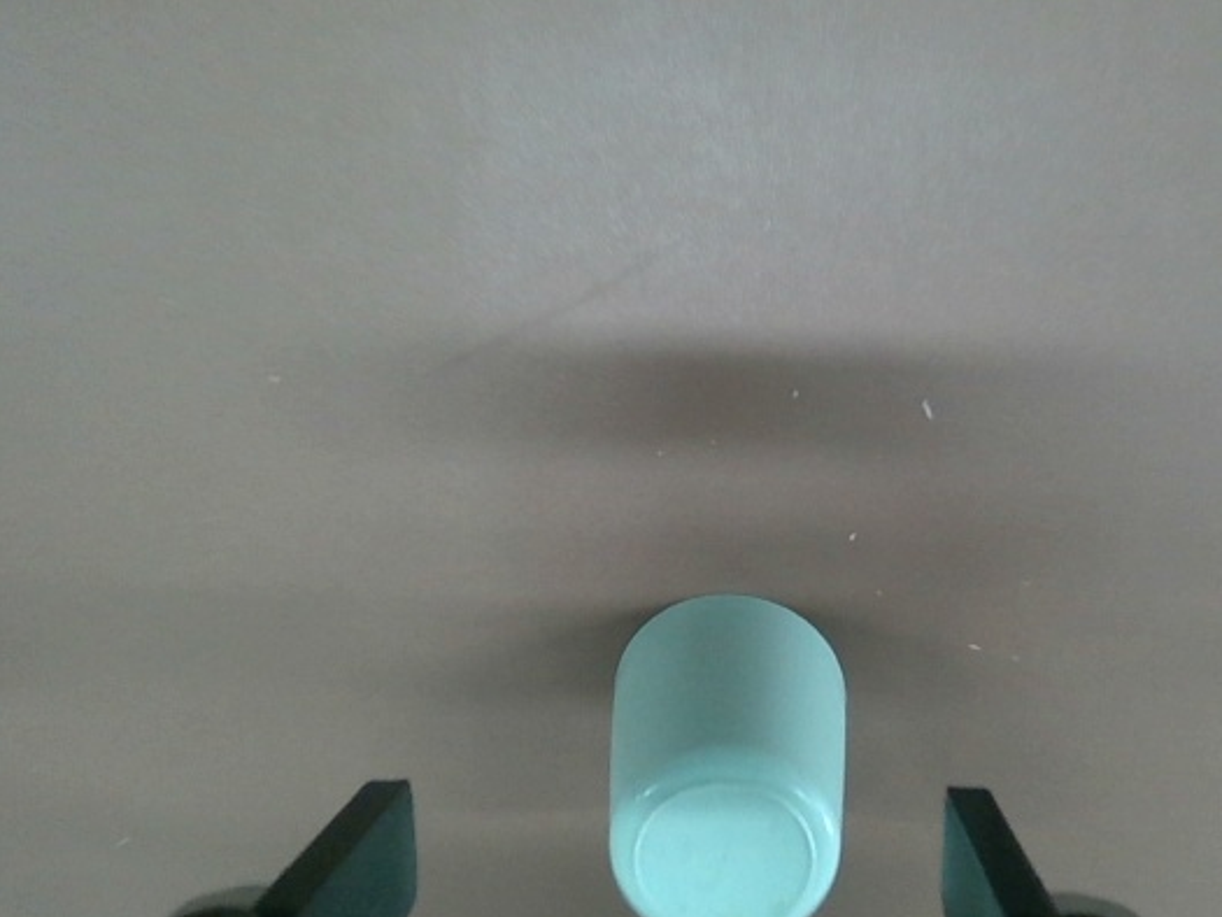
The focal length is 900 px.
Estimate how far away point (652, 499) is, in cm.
27.8
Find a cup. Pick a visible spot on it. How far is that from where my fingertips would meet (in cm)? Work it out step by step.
Where the fingertips would meet: pixel (689, 808), depth ≈ 16.4 cm
Cup: pixel (727, 757), depth ≈ 21.4 cm
Ahead = object depth − fingertip depth = 21.4 − 16.4 = 5.0 cm
Right of the fingertips ≈ 0.6 cm
Down from the fingertips ≈ 0.6 cm
Distance = √(ahead² + right² + down²) = √(5.0² + 0.6² + 0.6²) = 5.1 cm
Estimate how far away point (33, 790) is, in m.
0.300
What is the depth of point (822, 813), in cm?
21.6
